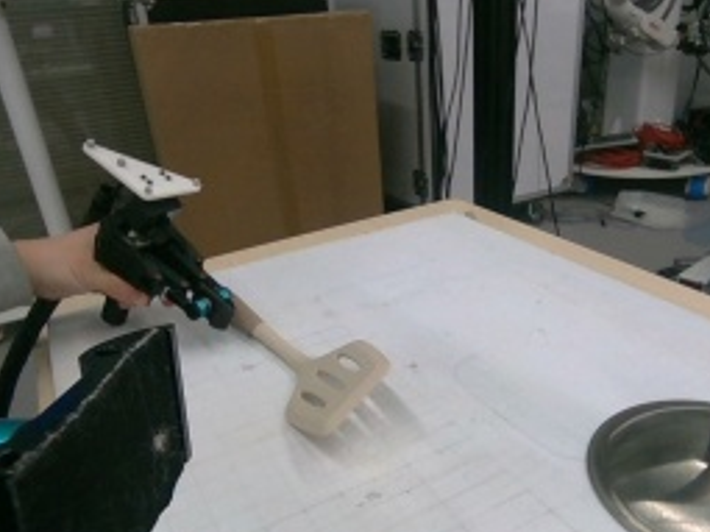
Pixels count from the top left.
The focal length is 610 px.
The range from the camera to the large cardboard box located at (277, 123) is 210.2 centimeters.
